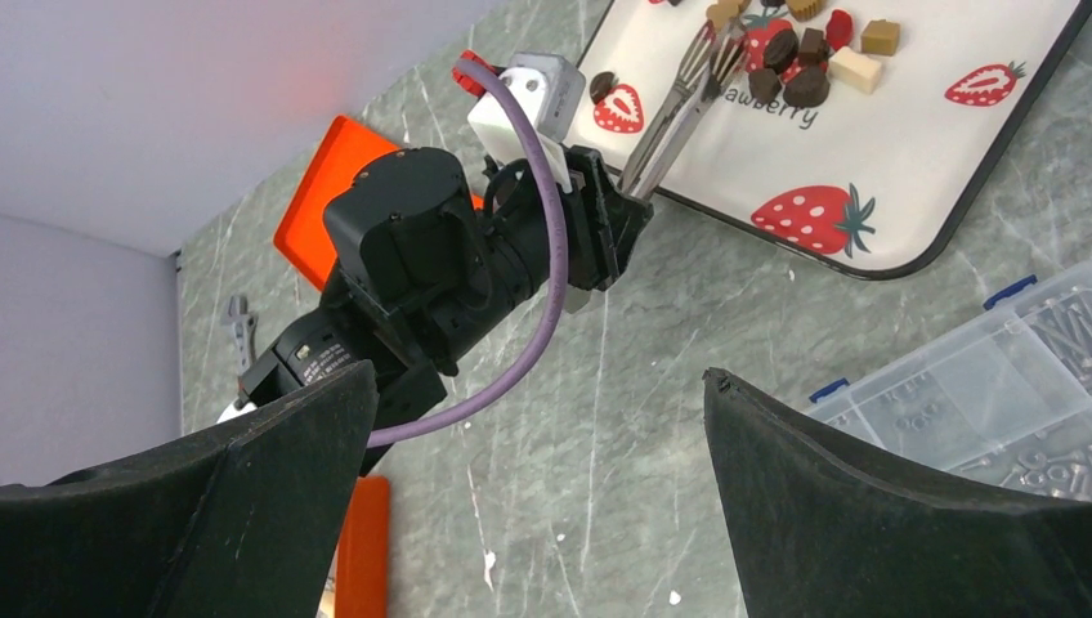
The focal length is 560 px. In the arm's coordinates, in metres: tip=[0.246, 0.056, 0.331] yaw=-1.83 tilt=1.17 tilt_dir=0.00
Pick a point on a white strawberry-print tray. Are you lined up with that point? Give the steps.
White strawberry-print tray: at (844, 177)
Where the gripper would land, going straight down: (774, 414)
Gap right in the picture: about 0.065 m
Gap up in the picture: about 0.175 m
Picture right, in the arm's axes = (cos(yaw), sin(yaw)) = (cos(-1.83), sin(-1.83)) = (-0.256, -0.967)
Picture up, in the arm's axes = (-sin(yaw), cos(yaw)) = (0.967, -0.256)
Move = gap right * picture right + gap up * picture up = 0.065 * (-0.256, -0.967) + 0.175 * (0.967, -0.256) = (0.153, -0.108) m
Target = tip + move = (0.246, 0.056) + (0.153, -0.108) = (0.399, -0.052) m
Length of the move = sqrt(0.153^2 + (-0.108)^2) = 0.187 m
Lined up (within 0.02 m)? 0.187 >= 0.02, so no
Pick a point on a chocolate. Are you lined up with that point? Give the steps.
Chocolate: at (809, 86)
Where the gripper would land, going straight down: (774, 414)
Gap right in the picture: about 0.051 m
Gap up in the picture: about 0.247 m
Picture right, in the arm's axes = (cos(yaw), sin(yaw)) = (cos(-1.83), sin(-1.83)) = (-0.256, -0.967)
Picture up, in the arm's axes = (-sin(yaw), cos(yaw)) = (0.967, -0.256)
Move = gap right * picture right + gap up * picture up = 0.051 * (-0.256, -0.967) + 0.247 * (0.967, -0.256) = (0.226, -0.113) m
Target = tip + move = (0.246, 0.056) + (0.226, -0.113) = (0.472, -0.057) m
Length of the move = sqrt(0.226^2 + (-0.113)^2) = 0.253 m
Lined up (within 0.02 m)? 0.253 >= 0.02, so no
